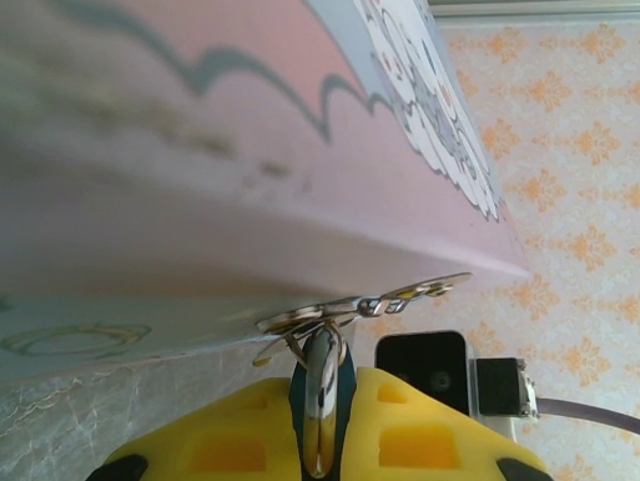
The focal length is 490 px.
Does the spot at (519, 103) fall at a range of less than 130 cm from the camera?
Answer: Yes
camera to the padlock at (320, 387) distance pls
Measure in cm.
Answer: 7.6 cm
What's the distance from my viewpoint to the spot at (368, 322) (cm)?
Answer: 69.2 cm
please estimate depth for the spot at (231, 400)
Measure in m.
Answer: 0.081 m
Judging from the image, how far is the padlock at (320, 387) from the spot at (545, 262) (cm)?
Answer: 64.5 cm
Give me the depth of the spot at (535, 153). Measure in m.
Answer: 0.671 m
